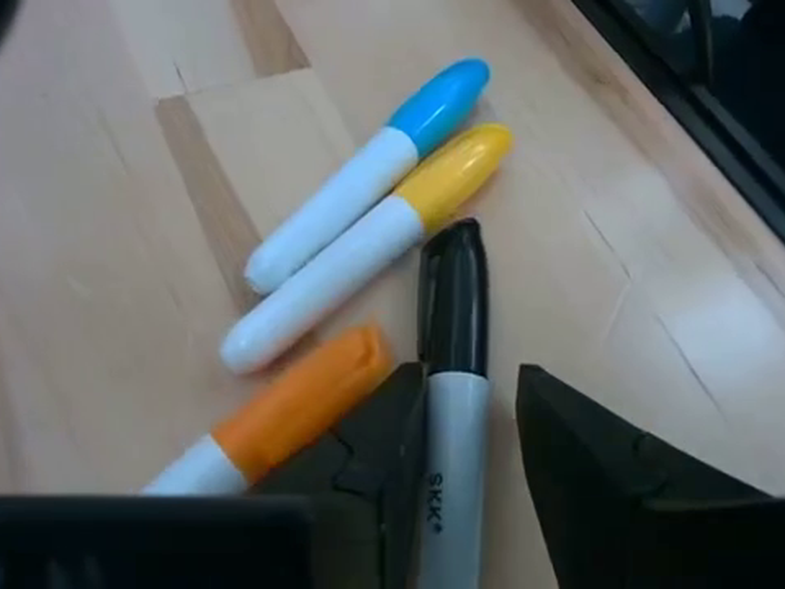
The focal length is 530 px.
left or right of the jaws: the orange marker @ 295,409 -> Left.
